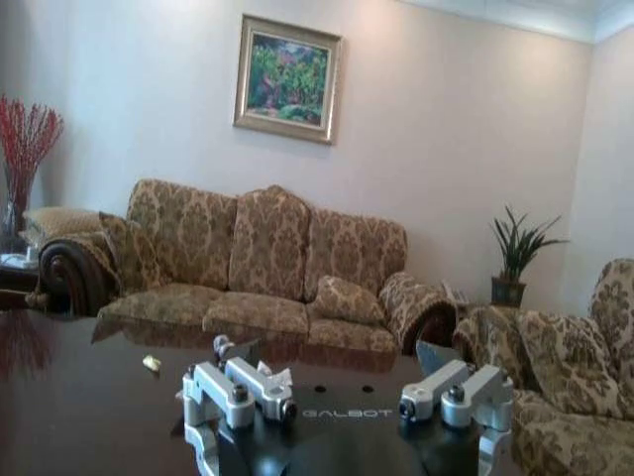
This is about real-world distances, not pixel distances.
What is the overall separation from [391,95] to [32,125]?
2.793 meters

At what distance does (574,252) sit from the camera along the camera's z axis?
2.826 metres

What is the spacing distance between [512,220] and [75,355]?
2.869 m

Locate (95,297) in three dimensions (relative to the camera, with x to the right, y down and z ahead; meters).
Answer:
(-1.196, 0.223, 1.711)

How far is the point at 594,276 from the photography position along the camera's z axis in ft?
8.551

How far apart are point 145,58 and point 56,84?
27.03 inches

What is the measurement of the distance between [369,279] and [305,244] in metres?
0.507

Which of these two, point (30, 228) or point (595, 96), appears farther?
point (595, 96)

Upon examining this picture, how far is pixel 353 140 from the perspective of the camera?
2.694 m

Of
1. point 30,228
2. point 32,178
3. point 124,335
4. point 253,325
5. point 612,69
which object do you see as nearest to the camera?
point 124,335

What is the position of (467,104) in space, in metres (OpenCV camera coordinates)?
(1.269, -0.887, 2.753)

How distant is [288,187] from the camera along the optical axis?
266.7cm

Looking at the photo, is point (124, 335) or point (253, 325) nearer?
point (124, 335)

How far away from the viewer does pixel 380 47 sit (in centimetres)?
267.7

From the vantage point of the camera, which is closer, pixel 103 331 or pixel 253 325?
pixel 103 331

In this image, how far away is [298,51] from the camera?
2.601 m

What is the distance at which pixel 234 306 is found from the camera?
6.036ft

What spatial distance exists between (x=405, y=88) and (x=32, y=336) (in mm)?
2644

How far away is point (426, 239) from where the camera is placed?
2.765 meters

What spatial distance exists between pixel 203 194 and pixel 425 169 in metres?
1.810

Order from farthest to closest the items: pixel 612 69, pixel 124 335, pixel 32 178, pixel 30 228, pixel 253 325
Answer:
pixel 612 69
pixel 32 178
pixel 30 228
pixel 253 325
pixel 124 335

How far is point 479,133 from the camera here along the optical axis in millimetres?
2771

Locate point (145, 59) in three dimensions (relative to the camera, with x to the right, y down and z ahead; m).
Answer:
(-1.377, -1.087, 2.534)
